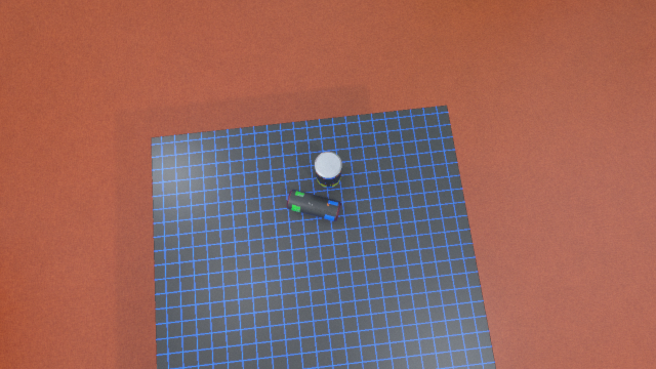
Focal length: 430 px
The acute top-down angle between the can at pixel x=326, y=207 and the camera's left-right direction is 15°.
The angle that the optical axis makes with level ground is 77°.
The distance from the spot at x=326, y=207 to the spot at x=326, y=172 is 10.0 cm.
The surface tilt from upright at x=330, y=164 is 90°.
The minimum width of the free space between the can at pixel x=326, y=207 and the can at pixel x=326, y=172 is 3.0 cm.
